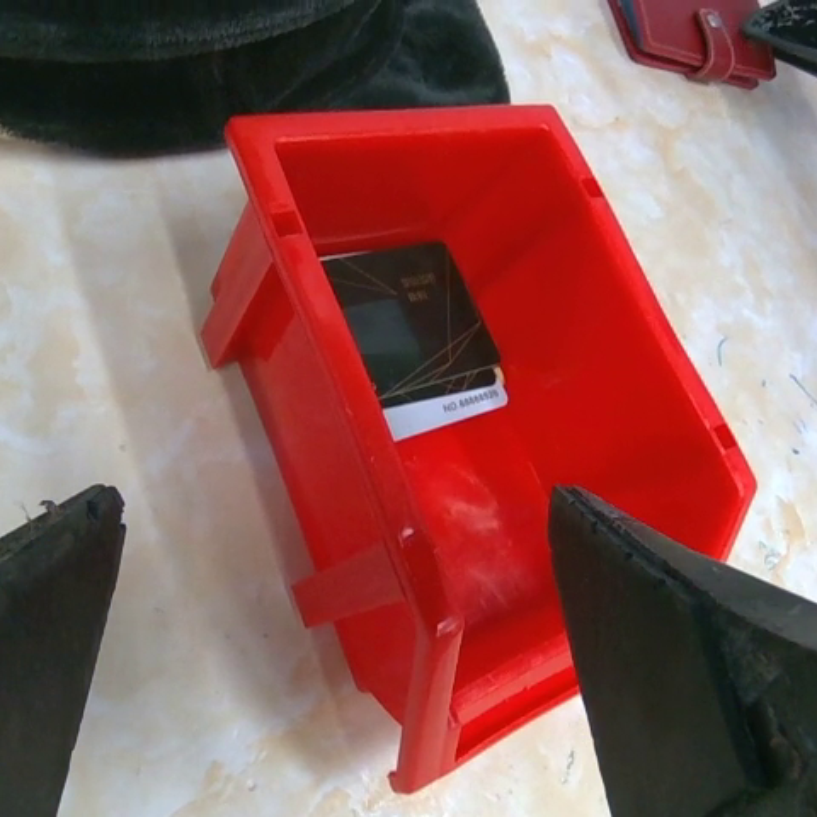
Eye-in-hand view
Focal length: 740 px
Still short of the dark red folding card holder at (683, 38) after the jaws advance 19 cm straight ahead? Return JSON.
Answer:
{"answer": true}
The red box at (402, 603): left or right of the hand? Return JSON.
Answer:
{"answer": "right"}
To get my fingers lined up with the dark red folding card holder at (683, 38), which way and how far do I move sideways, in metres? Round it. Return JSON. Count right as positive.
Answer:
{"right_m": 0.20}
